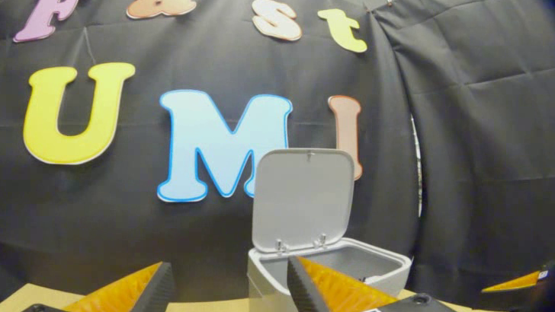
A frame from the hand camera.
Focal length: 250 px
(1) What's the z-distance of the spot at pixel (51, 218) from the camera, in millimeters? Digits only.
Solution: 436
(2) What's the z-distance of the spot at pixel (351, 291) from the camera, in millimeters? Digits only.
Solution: 100
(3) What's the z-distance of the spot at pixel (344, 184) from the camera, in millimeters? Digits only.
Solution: 512
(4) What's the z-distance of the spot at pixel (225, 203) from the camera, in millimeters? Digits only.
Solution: 662
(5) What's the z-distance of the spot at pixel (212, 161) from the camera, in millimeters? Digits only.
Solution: 652
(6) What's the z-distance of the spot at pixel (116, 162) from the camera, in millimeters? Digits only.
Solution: 547
